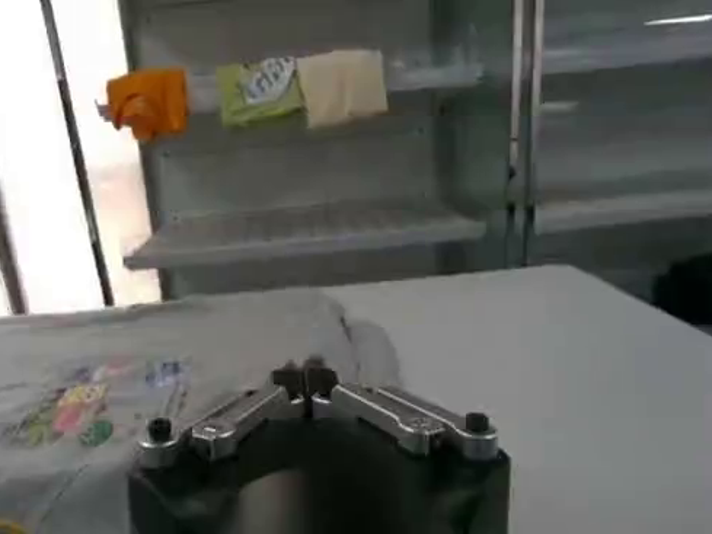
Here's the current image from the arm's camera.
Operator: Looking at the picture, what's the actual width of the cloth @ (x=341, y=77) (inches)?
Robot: Around 7.3 in across.
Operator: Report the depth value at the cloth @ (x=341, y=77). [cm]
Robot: That's 109.0 cm.
